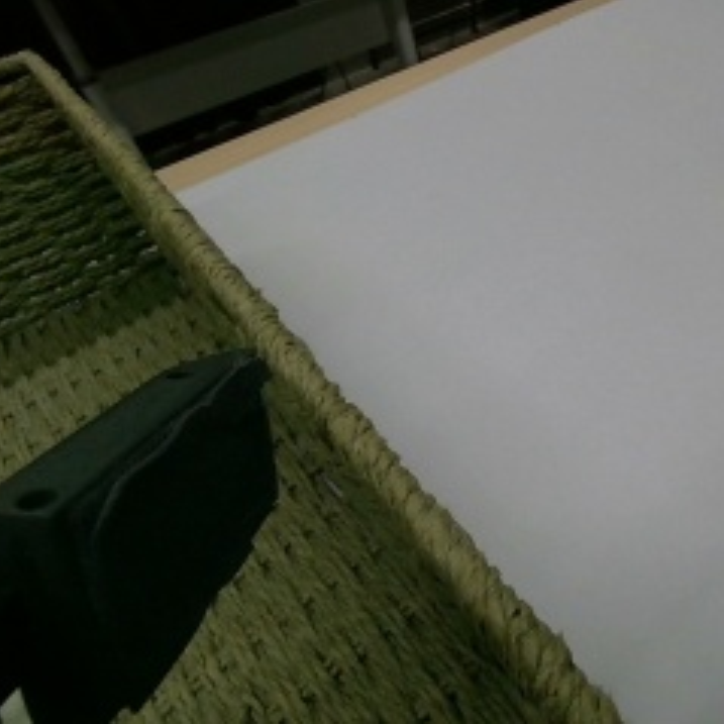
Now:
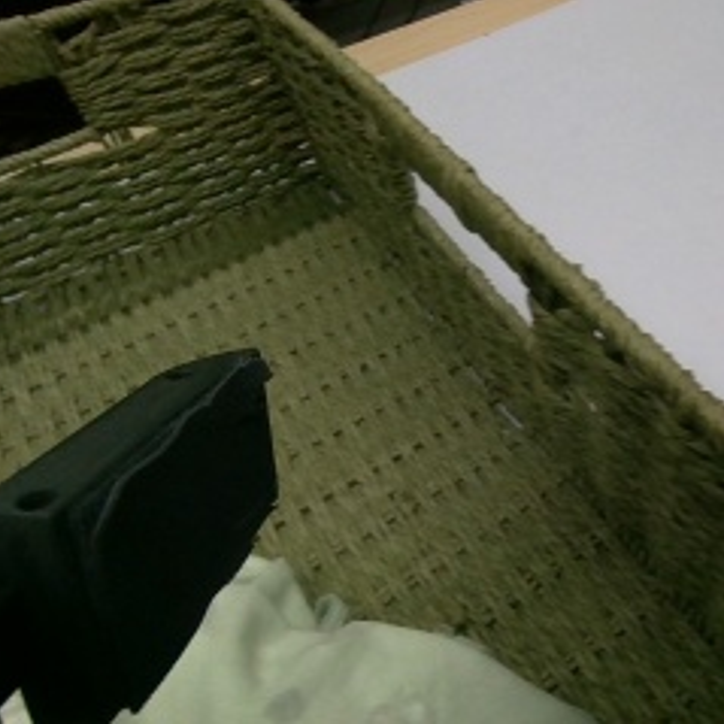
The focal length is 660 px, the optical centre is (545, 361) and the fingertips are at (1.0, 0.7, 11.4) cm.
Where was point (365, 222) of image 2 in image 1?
[205, 303]
